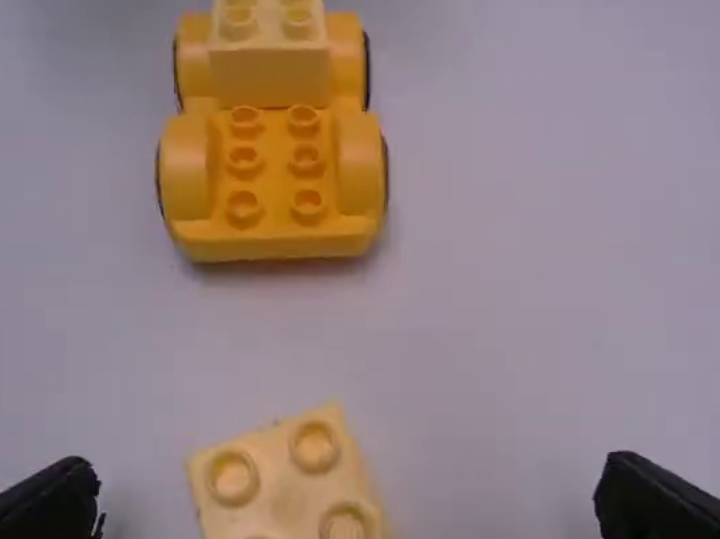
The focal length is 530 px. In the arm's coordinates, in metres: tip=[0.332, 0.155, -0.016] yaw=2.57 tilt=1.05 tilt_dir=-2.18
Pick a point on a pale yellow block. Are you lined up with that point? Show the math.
Pale yellow block: pixel (296, 527)
Going straight down, the gripper lands at: (349, 489)
Offset right in the image ~ -0.010 m
Offset up in the image ~ -0.007 m
Image right, in the arm's axes = (cos(yaw), sin(yaw)) = (cos(2.57), sin(2.57)) = (-0.841, 0.541)
Image up, in the arm's axes = (-sin(yaw), cos(yaw)) = (-0.541, -0.841)
Move = offset right * image right + offset up * image up = -0.010 * (-0.841, 0.541) + (-0.007) * (-0.541, -0.841) = (0.012, 0.000) m
Target = tip + move = (0.332, 0.155) + (0.012, 0.000) = (0.344, 0.155) m
Distance to move = sqrt(0.012**2 + 0.000**2) = 0.012 m
Lined up (within 0.02 m)? 0.012 < 0.02, so yes
